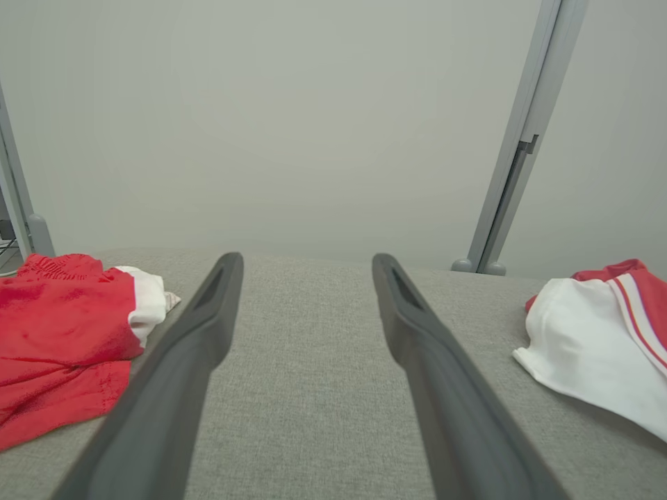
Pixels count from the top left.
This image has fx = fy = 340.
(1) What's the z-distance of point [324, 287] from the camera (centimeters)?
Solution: 36.9 cm
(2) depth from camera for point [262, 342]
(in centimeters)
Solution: 27.9 cm
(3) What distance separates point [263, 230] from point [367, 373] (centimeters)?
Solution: 51.2 cm
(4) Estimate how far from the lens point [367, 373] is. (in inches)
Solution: 10.2 in
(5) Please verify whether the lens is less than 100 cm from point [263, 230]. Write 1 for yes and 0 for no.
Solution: 1
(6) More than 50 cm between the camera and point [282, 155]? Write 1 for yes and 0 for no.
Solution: 1
